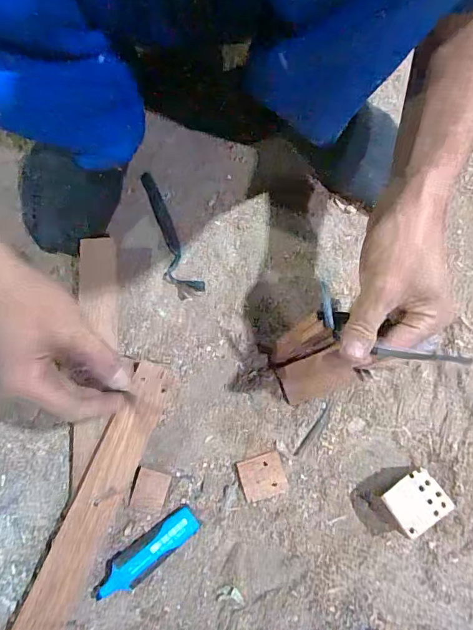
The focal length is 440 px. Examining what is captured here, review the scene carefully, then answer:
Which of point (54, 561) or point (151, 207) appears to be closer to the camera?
point (54, 561)

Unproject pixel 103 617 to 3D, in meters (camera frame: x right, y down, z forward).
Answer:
(-0.112, 0.255, 0.366)

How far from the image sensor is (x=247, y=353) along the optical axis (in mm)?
425

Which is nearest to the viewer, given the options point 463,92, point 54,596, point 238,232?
point 463,92

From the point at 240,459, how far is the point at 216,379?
0.077 m

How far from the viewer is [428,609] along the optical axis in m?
0.374

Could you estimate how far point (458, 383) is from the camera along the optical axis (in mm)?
415

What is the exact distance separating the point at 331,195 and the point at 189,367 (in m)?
0.235

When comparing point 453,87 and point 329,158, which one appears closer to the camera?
point 453,87

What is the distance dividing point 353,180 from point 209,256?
17.2cm

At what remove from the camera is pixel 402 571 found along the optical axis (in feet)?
1.246

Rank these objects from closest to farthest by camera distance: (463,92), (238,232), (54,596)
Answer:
(463,92)
(54,596)
(238,232)

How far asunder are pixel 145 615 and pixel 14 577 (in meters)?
0.118

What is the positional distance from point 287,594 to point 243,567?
0.144 feet

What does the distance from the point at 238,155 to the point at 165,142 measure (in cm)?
8.5

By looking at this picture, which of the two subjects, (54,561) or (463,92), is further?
(54,561)

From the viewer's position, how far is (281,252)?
453 millimetres

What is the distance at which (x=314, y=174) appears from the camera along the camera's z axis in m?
0.468

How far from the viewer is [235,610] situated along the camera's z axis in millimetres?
368

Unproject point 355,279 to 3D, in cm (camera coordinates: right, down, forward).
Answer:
(12.2, -3.7, 44.7)

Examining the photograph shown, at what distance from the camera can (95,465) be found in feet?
1.246

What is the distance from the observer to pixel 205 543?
382mm

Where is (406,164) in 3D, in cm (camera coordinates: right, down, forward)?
(12.4, -11.0, 31.7)
